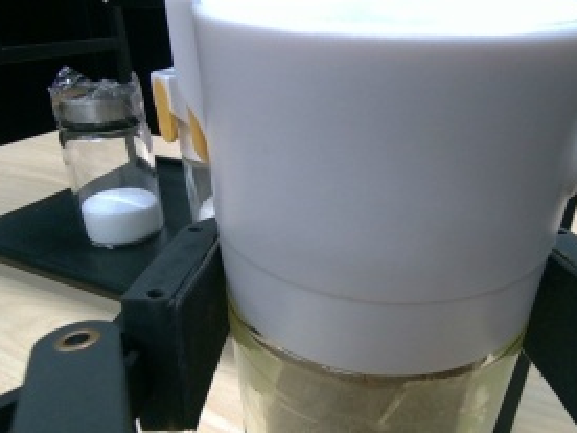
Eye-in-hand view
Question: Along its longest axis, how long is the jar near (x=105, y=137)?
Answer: 11.0 cm

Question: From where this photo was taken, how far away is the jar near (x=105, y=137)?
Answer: 29.4 cm

